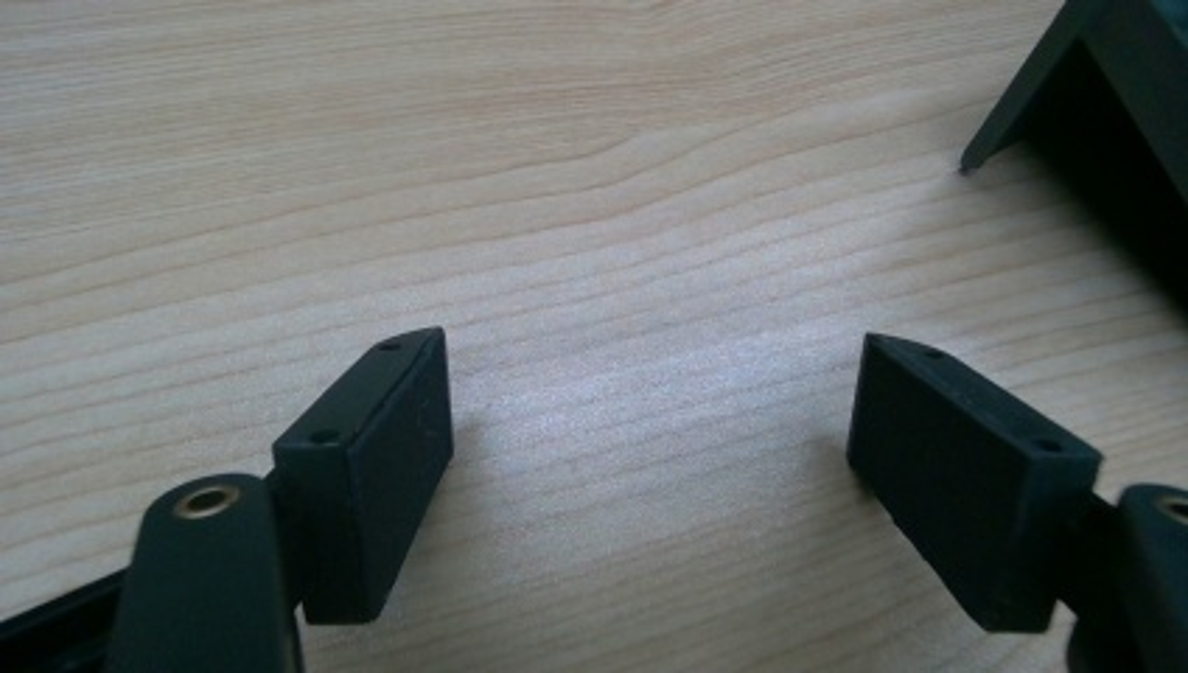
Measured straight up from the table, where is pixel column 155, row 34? It's 0 mm up.
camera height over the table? It's 104 mm up.
